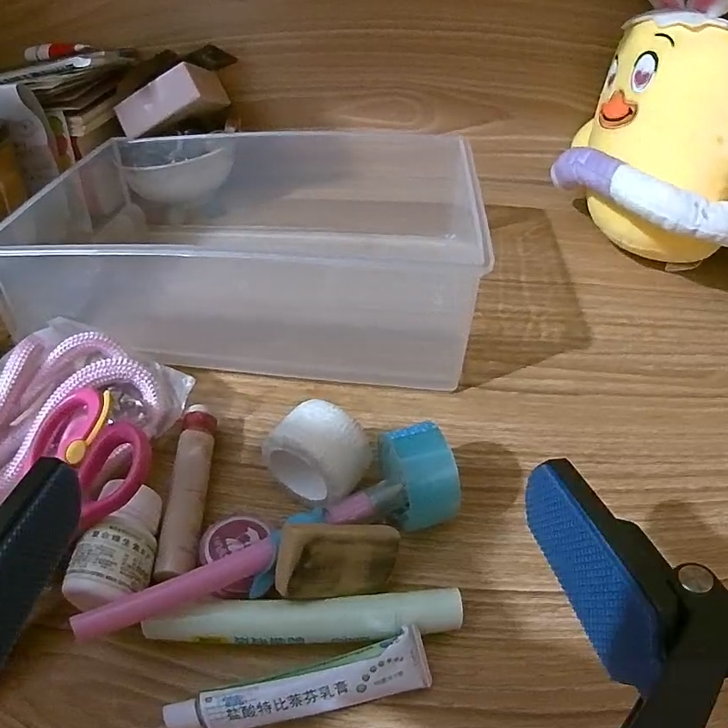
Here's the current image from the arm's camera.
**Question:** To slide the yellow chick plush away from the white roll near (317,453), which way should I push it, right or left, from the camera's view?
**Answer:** right

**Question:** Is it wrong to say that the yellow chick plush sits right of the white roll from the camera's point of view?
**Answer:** no

